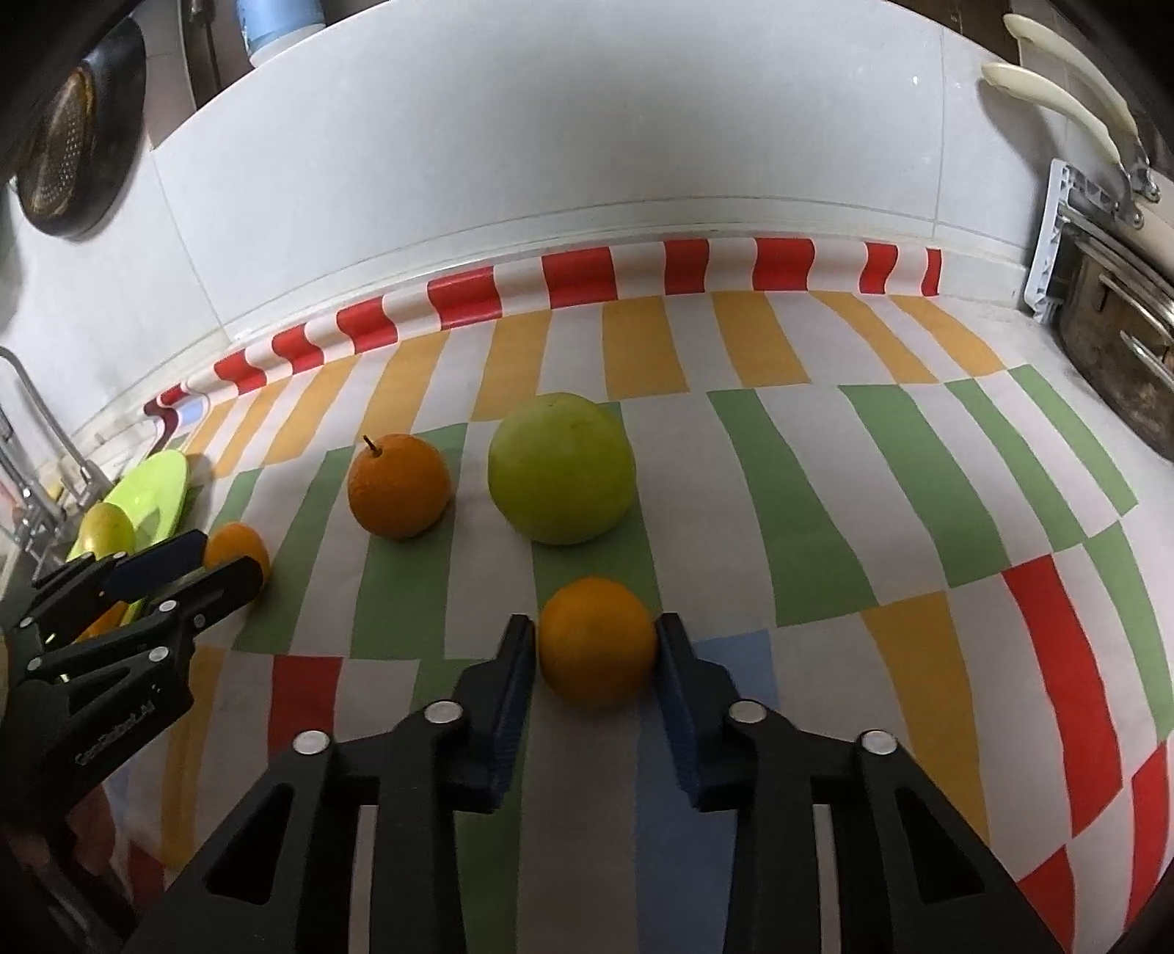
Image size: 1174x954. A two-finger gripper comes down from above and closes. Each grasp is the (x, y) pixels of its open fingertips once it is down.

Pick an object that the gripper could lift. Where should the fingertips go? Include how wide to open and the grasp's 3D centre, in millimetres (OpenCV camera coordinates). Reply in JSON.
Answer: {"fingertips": [[337, 525], [486, 467]], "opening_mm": 67, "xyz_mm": [-72, -3, 166]}

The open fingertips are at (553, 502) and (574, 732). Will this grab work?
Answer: No

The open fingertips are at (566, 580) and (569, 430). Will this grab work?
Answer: Yes

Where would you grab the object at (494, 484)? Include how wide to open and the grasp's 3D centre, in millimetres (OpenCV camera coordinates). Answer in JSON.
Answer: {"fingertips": [[485, 467], [659, 459]], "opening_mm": 65, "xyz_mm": [-9, -16, 163]}

